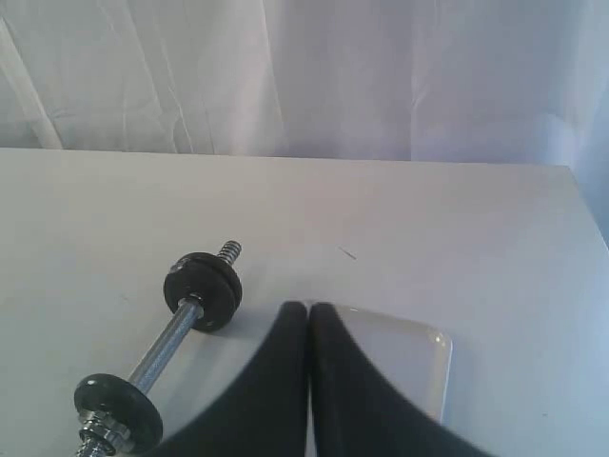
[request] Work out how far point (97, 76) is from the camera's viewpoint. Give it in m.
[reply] 0.945
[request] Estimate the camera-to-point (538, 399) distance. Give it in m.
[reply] 0.483
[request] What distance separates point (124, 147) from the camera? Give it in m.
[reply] 1.035
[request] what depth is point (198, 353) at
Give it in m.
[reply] 0.556
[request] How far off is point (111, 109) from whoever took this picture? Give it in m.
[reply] 0.984
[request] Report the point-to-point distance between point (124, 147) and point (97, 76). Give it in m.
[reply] 0.158
